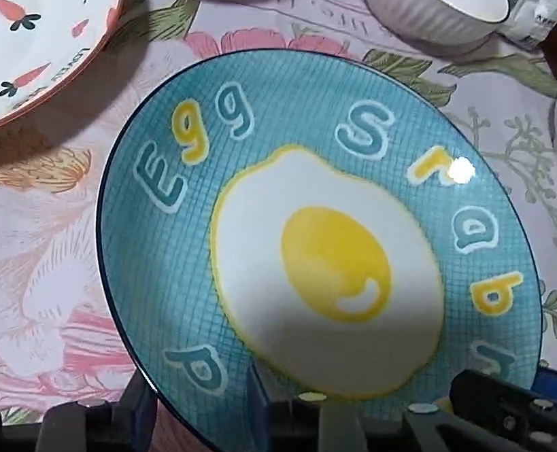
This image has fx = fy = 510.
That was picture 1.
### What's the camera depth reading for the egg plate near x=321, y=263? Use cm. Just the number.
21.0

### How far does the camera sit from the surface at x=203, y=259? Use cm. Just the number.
19.0

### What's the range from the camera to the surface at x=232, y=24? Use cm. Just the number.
27.6

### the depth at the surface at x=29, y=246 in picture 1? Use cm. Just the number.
18.8

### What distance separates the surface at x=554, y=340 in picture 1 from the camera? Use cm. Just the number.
28.0

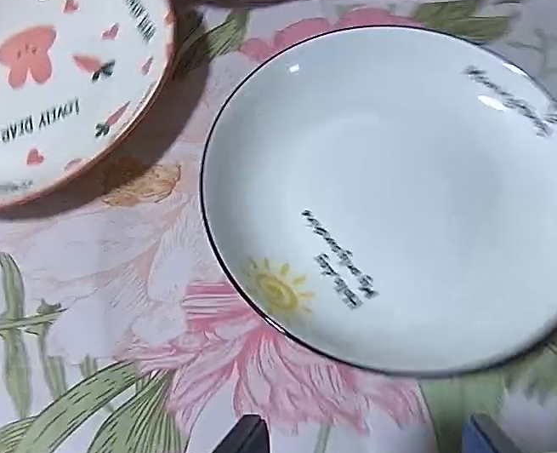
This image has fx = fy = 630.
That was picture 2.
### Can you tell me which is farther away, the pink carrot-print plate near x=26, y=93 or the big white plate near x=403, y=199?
pink carrot-print plate

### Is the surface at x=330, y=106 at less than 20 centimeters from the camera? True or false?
false

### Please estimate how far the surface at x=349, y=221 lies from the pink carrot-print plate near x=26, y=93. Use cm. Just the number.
21.7

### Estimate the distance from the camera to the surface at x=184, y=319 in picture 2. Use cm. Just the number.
30.8

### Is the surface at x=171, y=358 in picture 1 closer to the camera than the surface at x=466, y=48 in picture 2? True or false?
true

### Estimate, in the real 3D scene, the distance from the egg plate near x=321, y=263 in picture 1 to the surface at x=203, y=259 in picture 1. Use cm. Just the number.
5.0

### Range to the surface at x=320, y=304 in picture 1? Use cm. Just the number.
20.1

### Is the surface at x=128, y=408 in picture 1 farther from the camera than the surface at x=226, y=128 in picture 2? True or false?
false

